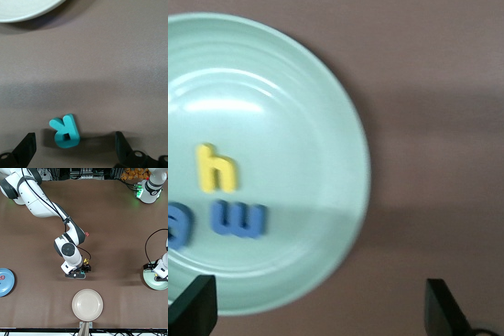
More than 0.5 m between the camera and the yellow lowercase letter at (216, 168)? Format: JSON Answer: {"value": false}
From the camera, how far is pixel (496, 37)? Answer in meters. Format: JSON Answer: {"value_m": 0.230}
How much distance separates the camera from pixel (281, 107)? Answer in meters. Format: JSON Answer: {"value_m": 0.239}
What's the distance to pixel (200, 170) from the camera position? Answer in meters. Format: JSON Answer: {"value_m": 0.244}
How far back from the lens is pixel (347, 144)? Answer in meters. Format: JSON Answer: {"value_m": 0.230}
